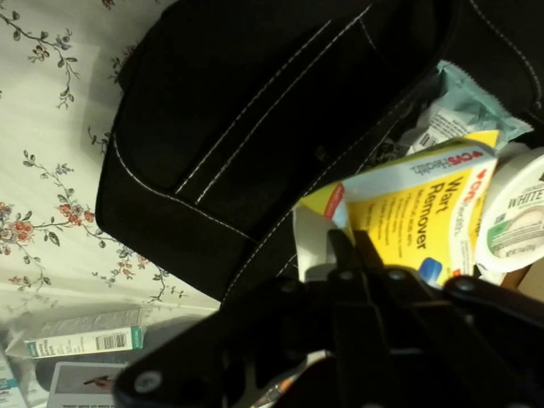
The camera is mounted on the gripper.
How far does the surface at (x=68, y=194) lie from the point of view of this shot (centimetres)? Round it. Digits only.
37
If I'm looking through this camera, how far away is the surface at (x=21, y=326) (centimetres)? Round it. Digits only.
43
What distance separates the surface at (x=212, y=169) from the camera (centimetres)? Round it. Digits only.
29
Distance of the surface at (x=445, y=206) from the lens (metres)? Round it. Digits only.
0.19
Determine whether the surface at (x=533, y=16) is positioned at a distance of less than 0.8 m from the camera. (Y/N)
Y
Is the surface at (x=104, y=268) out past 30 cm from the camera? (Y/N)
Y
